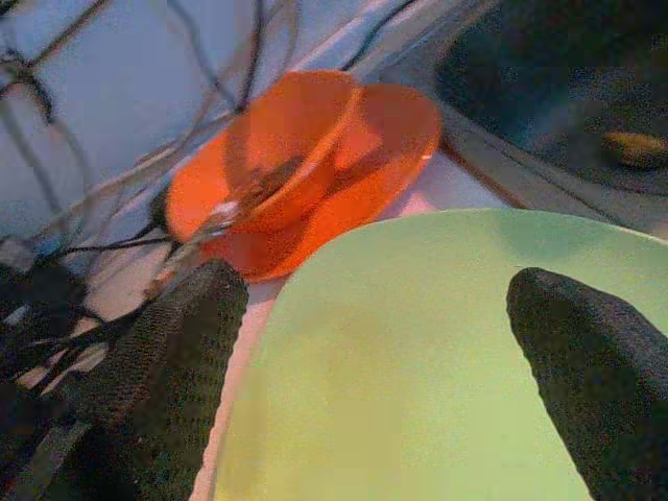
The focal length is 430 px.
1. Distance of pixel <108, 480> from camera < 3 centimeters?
no
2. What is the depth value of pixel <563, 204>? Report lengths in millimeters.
about 222 millimeters
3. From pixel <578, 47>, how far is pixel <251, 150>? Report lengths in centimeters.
about 38.3 centimeters
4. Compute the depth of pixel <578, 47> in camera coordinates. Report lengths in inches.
about 18.4 inches
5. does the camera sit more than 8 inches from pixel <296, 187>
yes
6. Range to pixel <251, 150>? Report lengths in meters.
about 0.401 meters
